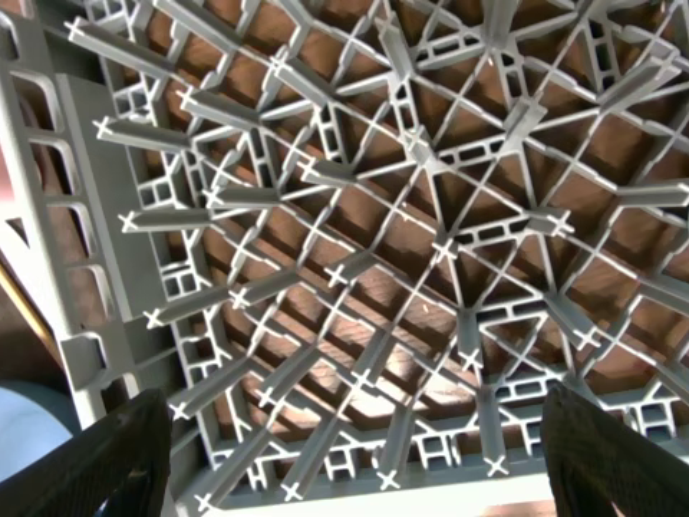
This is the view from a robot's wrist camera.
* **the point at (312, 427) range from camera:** 13.3 in
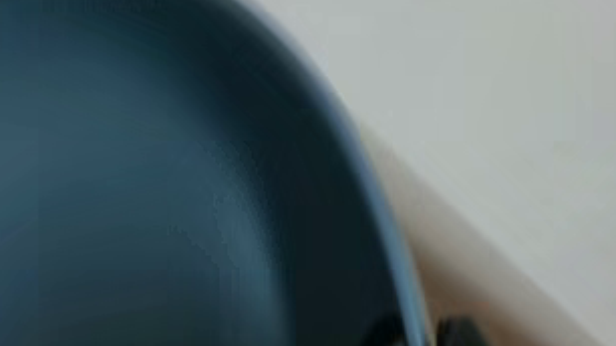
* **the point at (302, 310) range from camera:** 4.8 in
